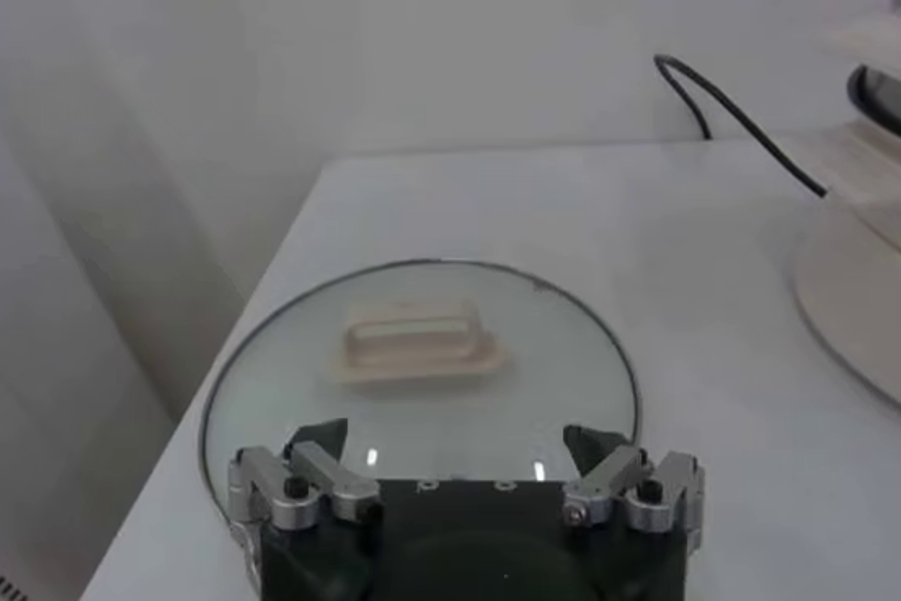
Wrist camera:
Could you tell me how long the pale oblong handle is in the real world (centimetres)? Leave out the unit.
9.6
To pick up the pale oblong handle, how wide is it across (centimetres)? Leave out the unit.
4.6
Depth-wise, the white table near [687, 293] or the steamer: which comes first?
steamer
